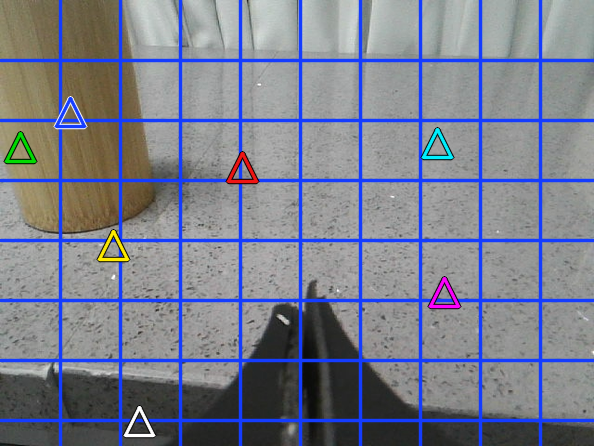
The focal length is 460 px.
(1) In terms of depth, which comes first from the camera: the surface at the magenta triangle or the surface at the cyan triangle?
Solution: The surface at the magenta triangle
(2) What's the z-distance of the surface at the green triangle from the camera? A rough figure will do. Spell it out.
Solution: Twenty-five centimetres
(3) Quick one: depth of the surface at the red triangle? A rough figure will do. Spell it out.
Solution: Thirty-five centimetres
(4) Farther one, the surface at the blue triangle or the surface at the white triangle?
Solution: The surface at the blue triangle
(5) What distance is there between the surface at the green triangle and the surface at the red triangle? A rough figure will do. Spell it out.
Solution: Fifteen centimetres
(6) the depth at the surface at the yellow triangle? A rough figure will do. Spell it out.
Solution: Twenty-six centimetres
